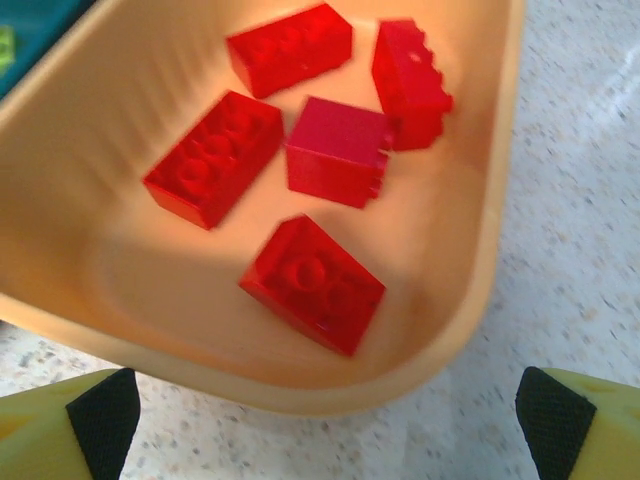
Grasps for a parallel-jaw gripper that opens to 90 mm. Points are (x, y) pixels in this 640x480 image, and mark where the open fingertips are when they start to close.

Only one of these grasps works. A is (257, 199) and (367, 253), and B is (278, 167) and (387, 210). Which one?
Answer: B

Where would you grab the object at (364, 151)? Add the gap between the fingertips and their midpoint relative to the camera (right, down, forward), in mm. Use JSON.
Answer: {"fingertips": [[276, 154], [404, 183]], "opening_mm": 64, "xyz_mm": [9, -36, 188]}

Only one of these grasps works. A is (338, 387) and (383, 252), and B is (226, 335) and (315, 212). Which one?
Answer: B

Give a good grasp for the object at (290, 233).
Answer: [[252, 342], [322, 223]]

